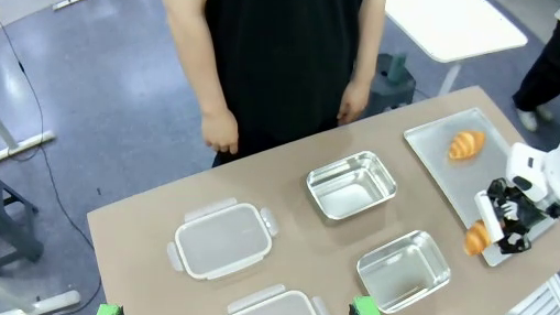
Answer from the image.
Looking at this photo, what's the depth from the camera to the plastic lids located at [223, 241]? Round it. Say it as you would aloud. eighty-three centimetres
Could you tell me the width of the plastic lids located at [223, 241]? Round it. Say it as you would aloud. twenty centimetres
